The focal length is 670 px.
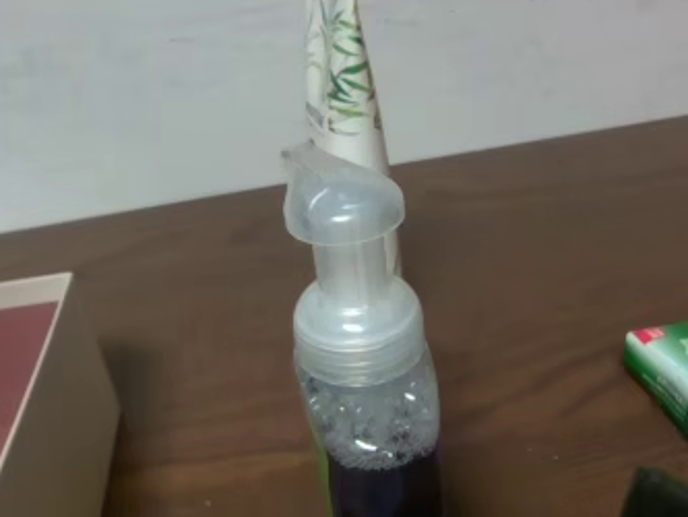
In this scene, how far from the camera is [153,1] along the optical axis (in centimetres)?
50.5

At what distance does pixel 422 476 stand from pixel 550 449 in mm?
135

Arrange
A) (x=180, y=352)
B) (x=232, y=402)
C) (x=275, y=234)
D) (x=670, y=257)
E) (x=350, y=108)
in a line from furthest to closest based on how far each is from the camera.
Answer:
(x=275, y=234) > (x=670, y=257) > (x=180, y=352) > (x=232, y=402) > (x=350, y=108)

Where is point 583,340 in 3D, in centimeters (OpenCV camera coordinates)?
(13.5, 4.6, 39.1)

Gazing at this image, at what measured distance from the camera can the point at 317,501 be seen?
1.004ft

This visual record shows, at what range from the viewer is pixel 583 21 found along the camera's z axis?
58.6 cm

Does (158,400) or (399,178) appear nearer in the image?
(158,400)

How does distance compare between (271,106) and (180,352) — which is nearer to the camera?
(180,352)

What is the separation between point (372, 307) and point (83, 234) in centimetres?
44.2

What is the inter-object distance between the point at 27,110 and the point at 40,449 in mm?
372

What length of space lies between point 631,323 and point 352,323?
0.26 meters

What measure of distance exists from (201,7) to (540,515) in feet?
1.39

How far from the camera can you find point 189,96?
0.55 metres

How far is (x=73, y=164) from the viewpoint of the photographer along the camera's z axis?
55.8cm

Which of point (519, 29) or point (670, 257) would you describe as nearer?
point (670, 257)

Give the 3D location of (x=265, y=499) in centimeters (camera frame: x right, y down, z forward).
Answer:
(-3.7, 11.3, 31.0)

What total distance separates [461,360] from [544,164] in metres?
0.28

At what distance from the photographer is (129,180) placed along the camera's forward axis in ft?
1.89

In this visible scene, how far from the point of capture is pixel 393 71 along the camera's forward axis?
22.66 inches

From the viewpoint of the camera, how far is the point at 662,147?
2.000ft

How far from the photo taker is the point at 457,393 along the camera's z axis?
0.36 meters

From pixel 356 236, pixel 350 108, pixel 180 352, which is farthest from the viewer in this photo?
pixel 180 352

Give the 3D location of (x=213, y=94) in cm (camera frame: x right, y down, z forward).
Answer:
(-10.8, -13.5, 54.9)
